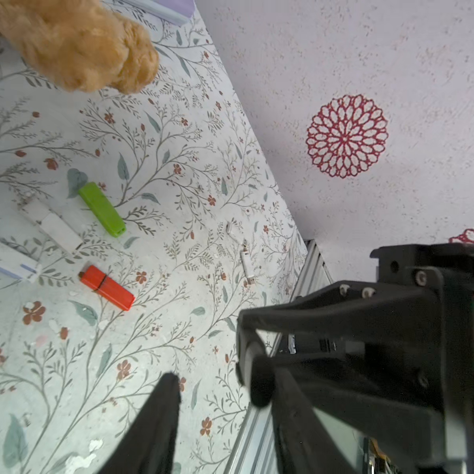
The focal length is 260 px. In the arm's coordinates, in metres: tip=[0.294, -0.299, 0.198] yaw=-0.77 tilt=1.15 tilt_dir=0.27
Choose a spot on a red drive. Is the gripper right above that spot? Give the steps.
Red drive: at (106, 287)
Spot straight below the gripper: (46, 375)
Offset right in the picture: about 0.032 m
Offset up in the picture: about 0.075 m
Picture right, in the arm's axes = (cos(yaw), sin(yaw)) = (cos(-0.77), sin(-0.77)) = (0.718, -0.696)
Picture up, in the arm's axes = (-sin(yaw), cos(yaw)) = (0.696, 0.718)
Move = offset right * picture right + offset up * picture up = 0.032 * (0.718, -0.696) + 0.075 * (0.696, 0.718) = (0.075, 0.032) m
Goal = tip + move = (0.294, -0.299) + (0.075, 0.032) = (0.369, -0.267) m
Length of the move = sqrt(0.075^2 + 0.032^2) = 0.082 m
Lined up (within 0.02 m)? 0.082 >= 0.02, so no
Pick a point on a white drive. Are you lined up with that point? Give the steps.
White drive: at (51, 226)
Spot straight below the gripper: (46, 375)
Offset right in the picture: about -0.029 m
Offset up in the picture: about 0.117 m
Picture right, in the arm's axes = (cos(yaw), sin(yaw)) = (cos(-0.77), sin(-0.77)) = (0.718, -0.696)
Picture up, in the arm's axes = (-sin(yaw), cos(yaw)) = (0.696, 0.718)
Move = offset right * picture right + offset up * picture up = -0.029 * (0.718, -0.696) + 0.117 * (0.696, 0.718) = (0.061, 0.104) m
Goal = tip + move = (0.294, -0.299) + (0.061, 0.104) = (0.355, -0.195) m
Length of the move = sqrt(0.061^2 + 0.104^2) = 0.121 m
Lined up (within 0.02 m)? 0.121 >= 0.02, so no
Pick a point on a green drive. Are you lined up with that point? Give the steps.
Green drive: at (102, 209)
Spot straight below the gripper: (46, 375)
Offset right in the picture: about 0.012 m
Offset up in the picture: about 0.150 m
Picture right, in the arm's axes = (cos(yaw), sin(yaw)) = (cos(-0.77), sin(-0.77)) = (0.718, -0.696)
Picture up, in the arm's axes = (-sin(yaw), cos(yaw)) = (0.696, 0.718)
Move = offset right * picture right + offset up * picture up = 0.012 * (0.718, -0.696) + 0.150 * (0.696, 0.718) = (0.113, 0.099) m
Goal = tip + move = (0.294, -0.299) + (0.113, 0.099) = (0.407, -0.200) m
Length of the move = sqrt(0.113^2 + 0.099^2) = 0.150 m
Lined up (within 0.02 m)? 0.150 >= 0.02, so no
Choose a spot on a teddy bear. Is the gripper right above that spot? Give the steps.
Teddy bear: at (68, 45)
Spot straight below the gripper: (46, 375)
Offset right in the picture: about -0.071 m, after correcting for the viewing angle (in raw pixels, the point is right of the landing spot)
Offset up in the picture: about 0.201 m
Picture right, in the arm's axes = (cos(yaw), sin(yaw)) = (cos(-0.77), sin(-0.77)) = (0.718, -0.696)
Picture up, in the arm's axes = (-sin(yaw), cos(yaw)) = (0.696, 0.718)
Move = offset right * picture right + offset up * picture up = -0.071 * (0.718, -0.696) + 0.201 * (0.696, 0.718) = (0.089, 0.194) m
Goal = tip + move = (0.294, -0.299) + (0.089, 0.194) = (0.383, -0.105) m
Length of the move = sqrt(0.089^2 + 0.194^2) = 0.213 m
Lined up (within 0.02 m)? 0.213 >= 0.02, so no
